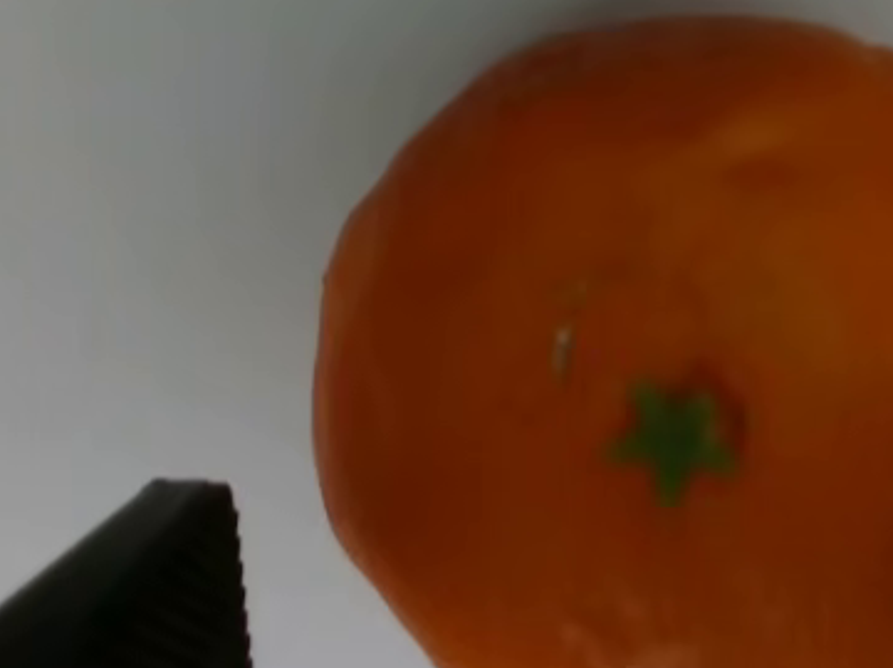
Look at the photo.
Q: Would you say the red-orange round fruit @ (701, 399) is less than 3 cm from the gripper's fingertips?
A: yes
